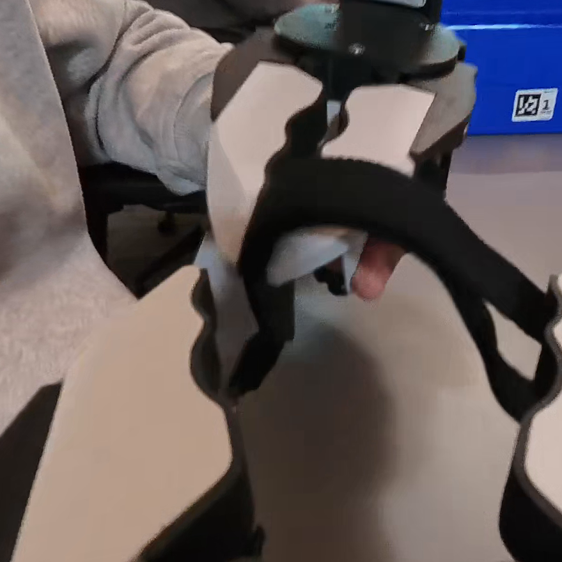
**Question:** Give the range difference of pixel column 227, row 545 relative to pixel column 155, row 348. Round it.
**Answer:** -3 cm.

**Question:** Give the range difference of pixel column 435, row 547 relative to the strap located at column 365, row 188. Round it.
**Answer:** 8 cm.

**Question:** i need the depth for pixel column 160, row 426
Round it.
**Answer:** 8 cm.

